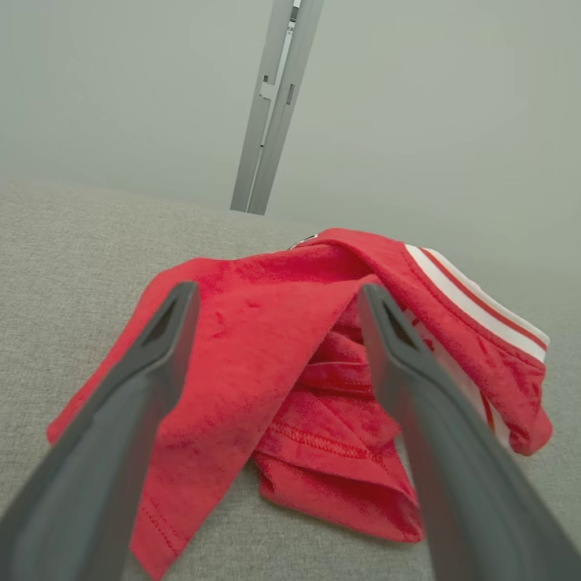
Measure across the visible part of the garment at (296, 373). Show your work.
Actual size ≈ 14.6 cm
Opposite edges: (278, 251), (317, 517)
Apparent size = √((317 − 278)² + (517 − 251)²) = 269 px
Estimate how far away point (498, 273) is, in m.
0.53
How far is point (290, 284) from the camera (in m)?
0.23
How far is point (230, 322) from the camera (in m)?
0.21
